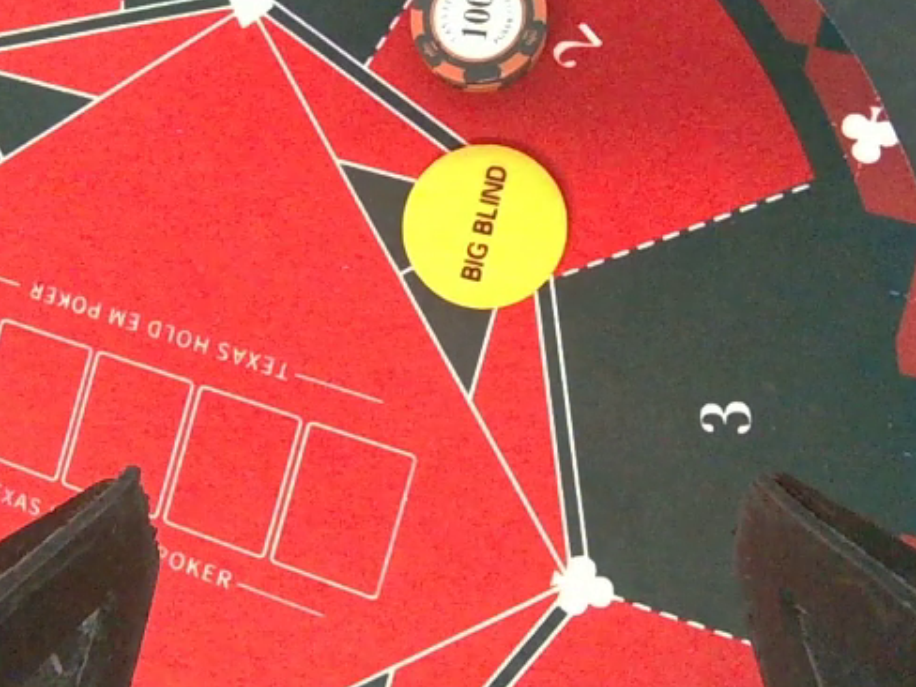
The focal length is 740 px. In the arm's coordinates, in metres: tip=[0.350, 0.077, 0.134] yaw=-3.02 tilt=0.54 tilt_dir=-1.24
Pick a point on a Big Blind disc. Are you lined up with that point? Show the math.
Big Blind disc: at (479, 224)
Where the gripper would land: (493, 402)
Error right in the picture: about -0.004 m
Error up in the picture: about 0.053 m
Picture right, in the arm's axes = (cos(yaw), sin(yaw)) = (cos(-3.02), sin(-3.02)) = (-0.993, -0.121)
Picture up, in the arm's axes = (-sin(yaw), cos(yaw)) = (0.121, -0.993)
Move = error right * picture right + error up * picture up = -0.004 * (-0.993, -0.121) + 0.053 * (0.121, -0.993) = (0.010, -0.052) m
Goal = tip + move = (0.350, 0.077) + (0.010, -0.052) = (0.360, 0.025) m
Distance to move = sqrt(0.010^2 + (-0.052)^2) = 0.053 m
Lined up (within 0.02 m)? 0.053 >= 0.02, so no
